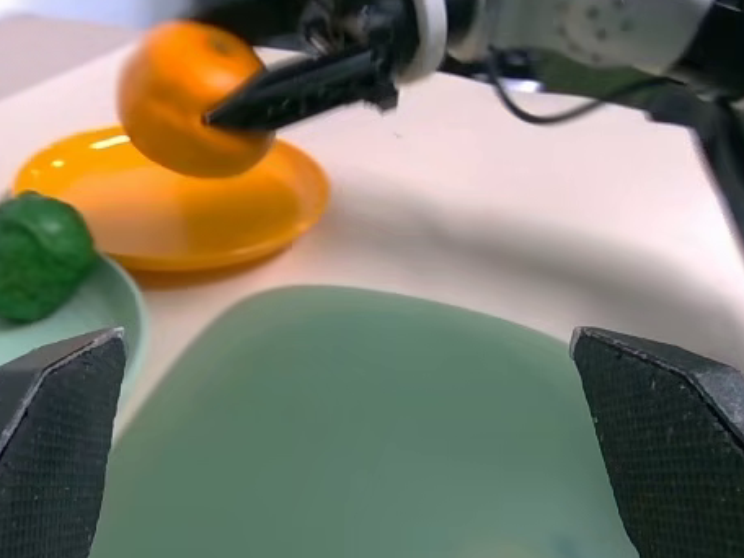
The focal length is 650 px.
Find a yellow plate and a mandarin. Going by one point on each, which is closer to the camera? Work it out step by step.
Yellow plate: pixel (261, 212), depth ≈ 41.2 cm
Mandarin: pixel (191, 97), depth ≈ 27.7 cm
Compare the depths: 27.7 < 41.2
Closer to the camera: mandarin
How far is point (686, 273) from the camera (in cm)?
38.5
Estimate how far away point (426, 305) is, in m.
0.338
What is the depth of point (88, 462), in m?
0.085
